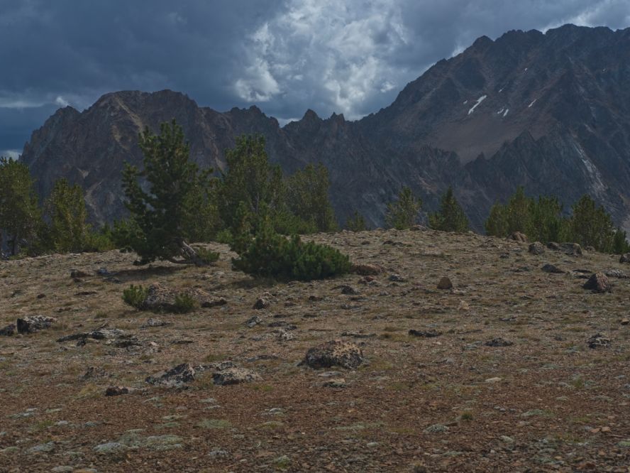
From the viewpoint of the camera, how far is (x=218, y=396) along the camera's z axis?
422 inches

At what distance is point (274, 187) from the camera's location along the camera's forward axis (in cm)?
6668

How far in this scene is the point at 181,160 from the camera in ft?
110

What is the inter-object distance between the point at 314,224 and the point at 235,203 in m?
19.2

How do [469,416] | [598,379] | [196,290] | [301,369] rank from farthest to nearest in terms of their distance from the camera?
[196,290]
[301,369]
[598,379]
[469,416]

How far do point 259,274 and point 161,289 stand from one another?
6.68 meters

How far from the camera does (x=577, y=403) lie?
910 cm

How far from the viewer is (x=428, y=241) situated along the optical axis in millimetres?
40054

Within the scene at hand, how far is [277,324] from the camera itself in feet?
61.9

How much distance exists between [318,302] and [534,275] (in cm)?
1108

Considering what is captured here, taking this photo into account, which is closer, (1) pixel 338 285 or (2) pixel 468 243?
(1) pixel 338 285

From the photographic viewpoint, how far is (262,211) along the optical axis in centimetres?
3099

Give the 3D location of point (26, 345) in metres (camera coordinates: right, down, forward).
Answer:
(-8.74, 3.30, 16.84)

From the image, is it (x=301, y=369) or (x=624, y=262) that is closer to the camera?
(x=301, y=369)

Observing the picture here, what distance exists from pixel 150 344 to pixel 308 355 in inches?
212

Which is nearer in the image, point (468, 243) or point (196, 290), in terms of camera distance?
point (196, 290)

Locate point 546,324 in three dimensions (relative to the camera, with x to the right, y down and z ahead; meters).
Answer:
(7.28, 2.78, 17.12)

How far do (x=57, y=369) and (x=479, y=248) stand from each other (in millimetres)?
27996

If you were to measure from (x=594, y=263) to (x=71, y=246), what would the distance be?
1773 inches

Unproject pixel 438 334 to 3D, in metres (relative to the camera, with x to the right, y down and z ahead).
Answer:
(3.66, 2.88, 16.16)

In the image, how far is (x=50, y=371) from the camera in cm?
1351

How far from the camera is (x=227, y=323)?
19725mm

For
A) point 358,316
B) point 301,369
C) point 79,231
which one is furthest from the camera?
point 79,231
